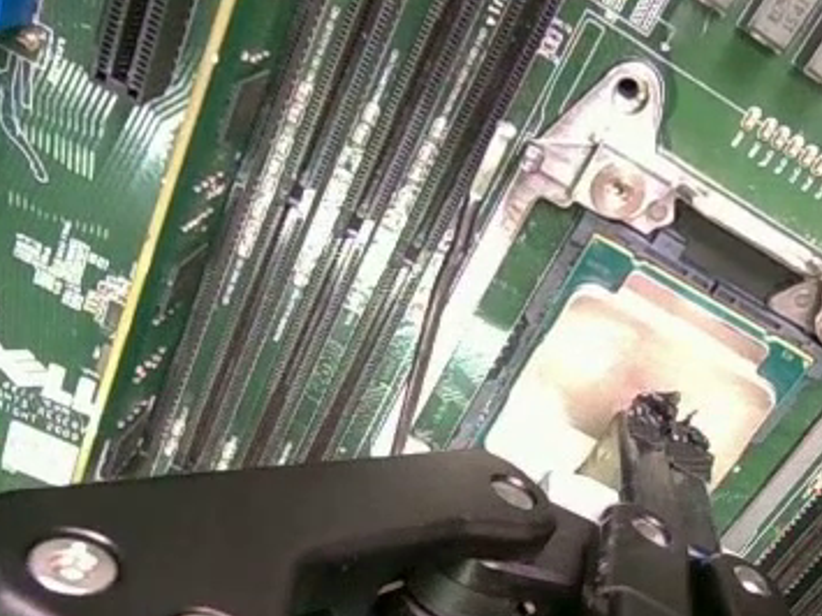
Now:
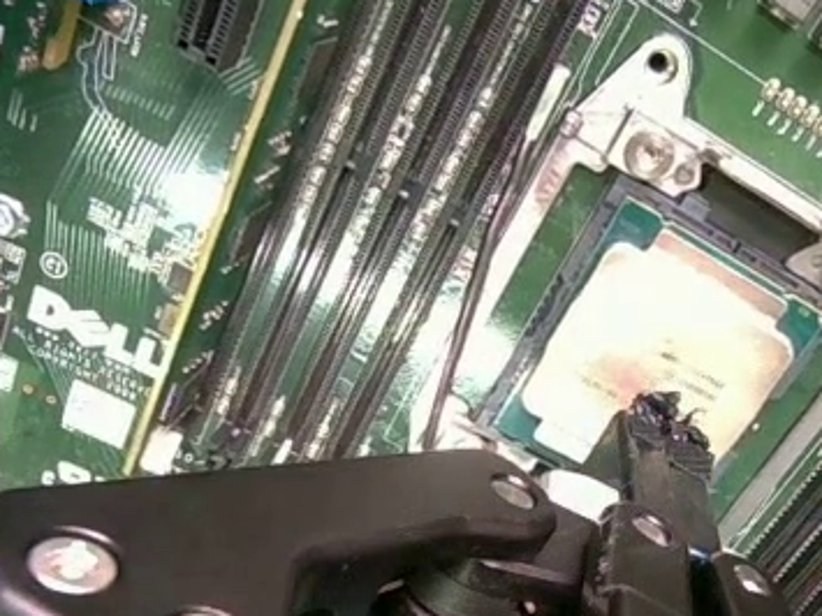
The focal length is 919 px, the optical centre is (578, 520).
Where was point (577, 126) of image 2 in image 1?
[539, 160]
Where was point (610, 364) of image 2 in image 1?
[579, 410]
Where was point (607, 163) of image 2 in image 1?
[573, 199]
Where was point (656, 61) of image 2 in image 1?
[625, 88]
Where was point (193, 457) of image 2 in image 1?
hidden
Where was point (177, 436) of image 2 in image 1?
hidden
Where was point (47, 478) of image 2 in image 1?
out of view
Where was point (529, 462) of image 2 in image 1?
hidden
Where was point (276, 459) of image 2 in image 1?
hidden
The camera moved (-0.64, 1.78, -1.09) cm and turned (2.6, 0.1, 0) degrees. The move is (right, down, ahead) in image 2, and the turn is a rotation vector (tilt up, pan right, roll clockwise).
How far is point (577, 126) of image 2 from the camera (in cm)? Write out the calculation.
In image 1: (539, 160)
Lens distortion: small
Corrected for the turn = (539, 160) rotated by (-2.6, -0.1, 0) degrees = (538, 207)
Disparity in y = 207 - 126 = 81 px
Pixels from centre = 207 - 520 = -313 px
Depth = (focal length * move down - pixels from centre * move ahead) / disparity = (919 * 1.78 - (-313) * (-1.09)) / 81 = (1635.82 - 341.17) / 81 = 1294.65 / 81 = 16.0 cm
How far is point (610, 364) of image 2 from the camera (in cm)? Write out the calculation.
In image 1: (579, 410)
Lens distortion: small
Corrected for the turn = (579, 410) rotated by (-2.6, -0.1, 0) degrees = (577, 452)
Disparity in y = 452 - 364 = 88 px
Pixels from centre = 452 - 520 = -68 px
Depth = (focal length * move down - pixels from centre * move ahead) / disparity = (919 * 1.78 - (-68) * (-1.09)) / 88 = (1635.82 - 74.12) / 88 = 1561.7 / 88 = 17.7 cm
